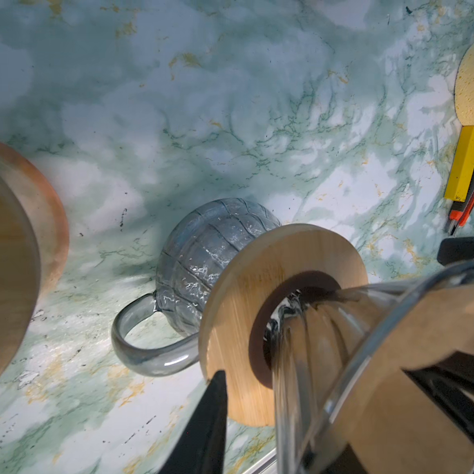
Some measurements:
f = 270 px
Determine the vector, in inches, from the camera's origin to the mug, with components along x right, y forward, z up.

(-0.9, 7.1, 0.1)

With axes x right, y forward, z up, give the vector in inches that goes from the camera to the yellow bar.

(10.8, 14.1, 4.3)

